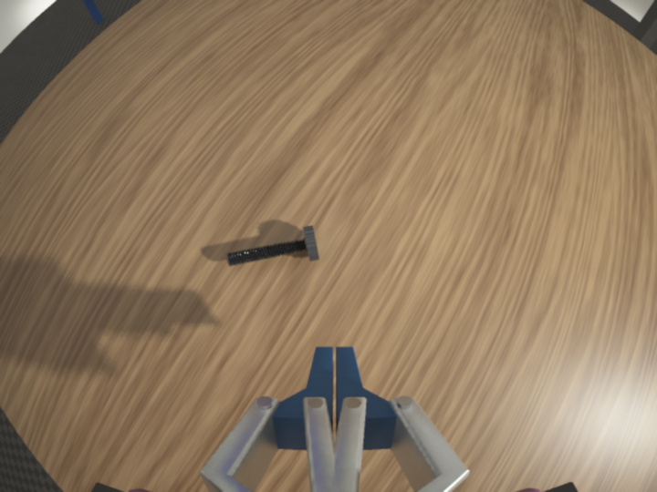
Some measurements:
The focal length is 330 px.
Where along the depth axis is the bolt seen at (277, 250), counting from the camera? 17.8 cm.
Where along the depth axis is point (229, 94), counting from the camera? 23.2 cm.
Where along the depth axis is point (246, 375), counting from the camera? 16.8 cm.
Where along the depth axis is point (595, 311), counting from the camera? 17.3 cm.
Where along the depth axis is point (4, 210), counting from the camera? 20.7 cm.
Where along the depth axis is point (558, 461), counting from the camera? 14.2 cm.
